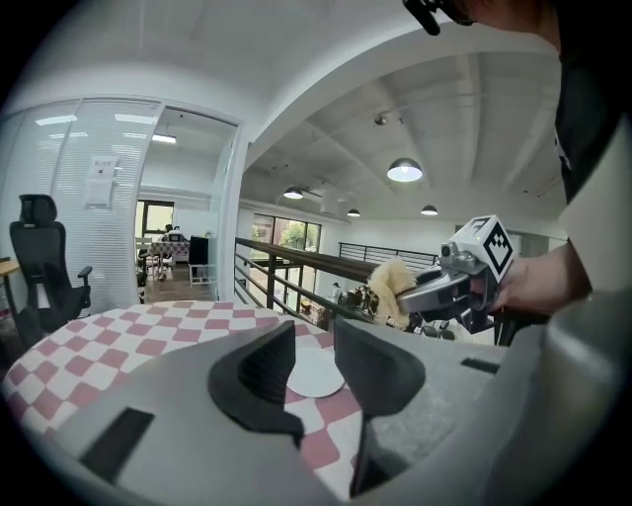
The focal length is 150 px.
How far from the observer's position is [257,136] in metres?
1.389

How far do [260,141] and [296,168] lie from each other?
3.286m

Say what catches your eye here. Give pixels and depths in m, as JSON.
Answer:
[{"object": "scrubber", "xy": [392, 288], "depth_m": 0.180}, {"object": "plate", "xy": [314, 374], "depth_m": 0.292}]

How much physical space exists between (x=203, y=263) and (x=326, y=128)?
3690 mm

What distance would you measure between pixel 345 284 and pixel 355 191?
3.822 m

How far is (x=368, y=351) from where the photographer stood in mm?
73

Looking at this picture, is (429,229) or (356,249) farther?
(356,249)

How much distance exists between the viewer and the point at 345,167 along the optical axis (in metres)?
4.214

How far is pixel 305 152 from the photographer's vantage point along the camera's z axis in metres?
3.624

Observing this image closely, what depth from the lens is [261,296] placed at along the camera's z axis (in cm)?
436.1

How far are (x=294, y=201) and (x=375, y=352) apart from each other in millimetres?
5676

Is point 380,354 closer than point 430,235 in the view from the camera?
Yes

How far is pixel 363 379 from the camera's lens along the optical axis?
7.4 centimetres

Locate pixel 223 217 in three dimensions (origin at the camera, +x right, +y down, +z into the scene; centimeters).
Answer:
(-97.4, -34.4, 146.1)

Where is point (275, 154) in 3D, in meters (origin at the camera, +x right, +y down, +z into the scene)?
(-1.086, -2.682, 3.733)

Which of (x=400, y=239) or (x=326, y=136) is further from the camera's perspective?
(x=400, y=239)

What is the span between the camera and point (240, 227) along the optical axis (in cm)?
462.5

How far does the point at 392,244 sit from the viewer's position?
219.63 inches
